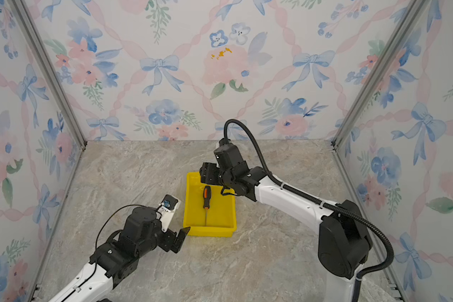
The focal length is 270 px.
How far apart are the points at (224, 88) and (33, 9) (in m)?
0.681
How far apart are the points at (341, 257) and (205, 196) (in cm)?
57.8
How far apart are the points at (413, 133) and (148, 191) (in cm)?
92.1
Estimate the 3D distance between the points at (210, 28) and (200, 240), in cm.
71.7
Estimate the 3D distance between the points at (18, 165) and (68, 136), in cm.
37.3
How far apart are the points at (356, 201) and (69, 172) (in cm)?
120.5
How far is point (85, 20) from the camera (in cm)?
85.5
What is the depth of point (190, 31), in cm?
89.2
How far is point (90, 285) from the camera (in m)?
0.507
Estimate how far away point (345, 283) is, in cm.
55.4
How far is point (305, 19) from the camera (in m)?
0.853
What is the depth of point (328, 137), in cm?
124.4
